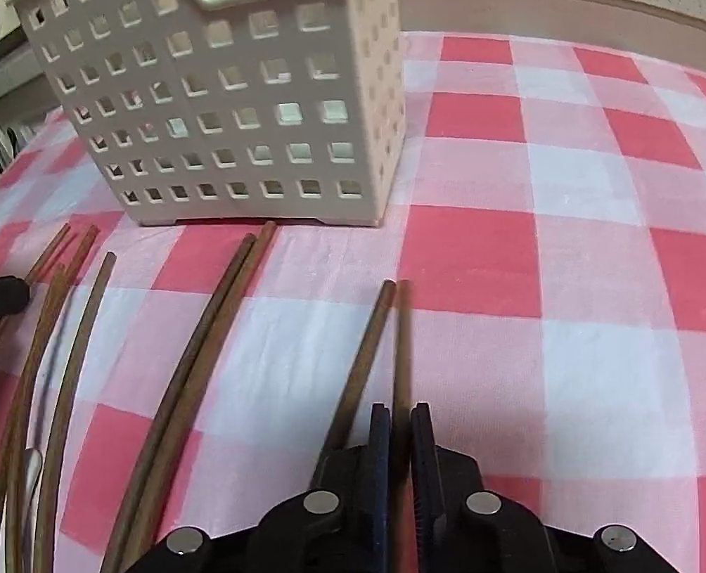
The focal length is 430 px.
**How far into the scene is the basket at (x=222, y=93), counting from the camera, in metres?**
0.145 m

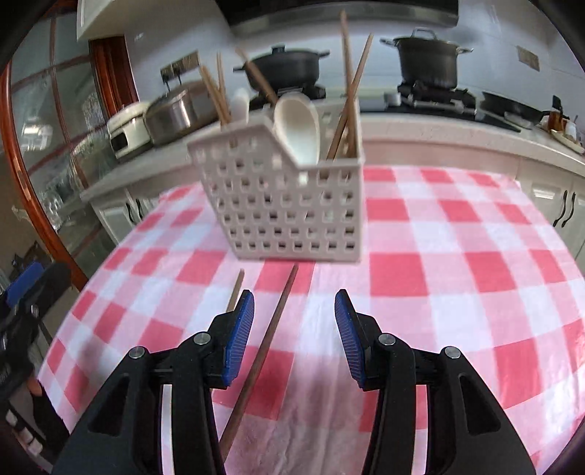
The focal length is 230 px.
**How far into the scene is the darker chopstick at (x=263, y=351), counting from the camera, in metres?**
0.168 m

